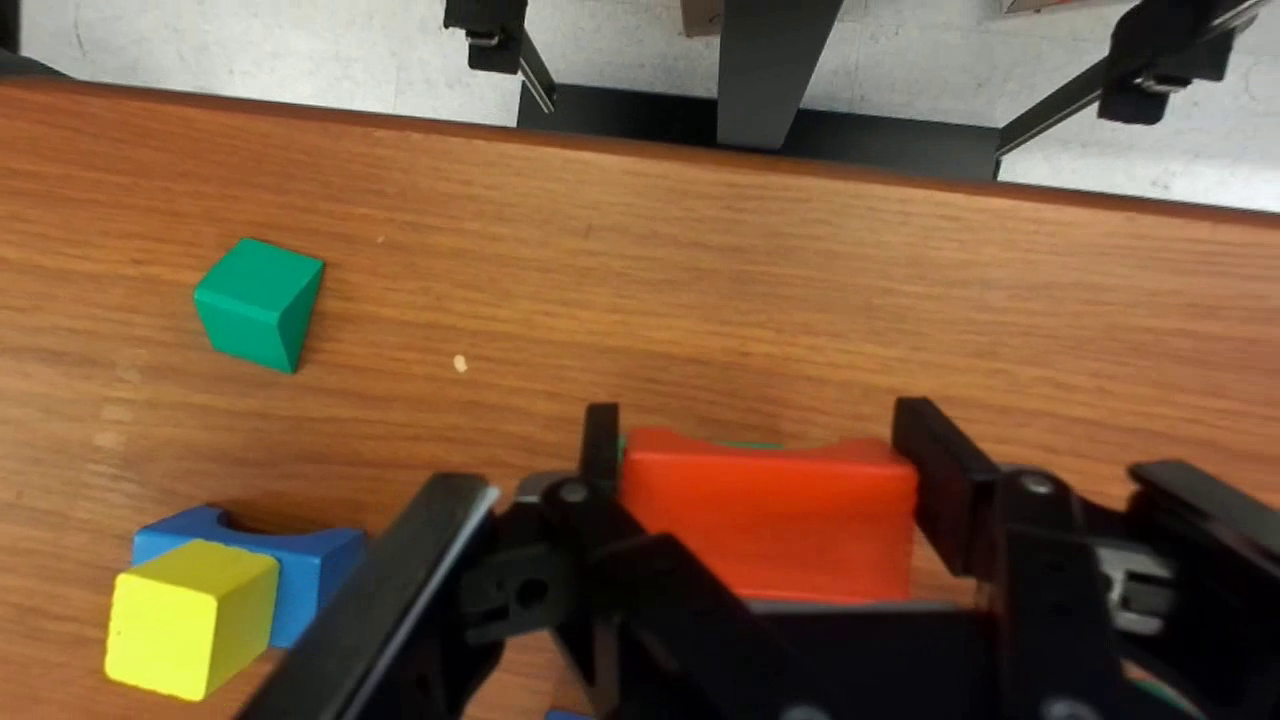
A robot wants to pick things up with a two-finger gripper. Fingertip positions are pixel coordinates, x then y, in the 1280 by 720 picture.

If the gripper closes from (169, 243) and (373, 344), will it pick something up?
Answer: Yes

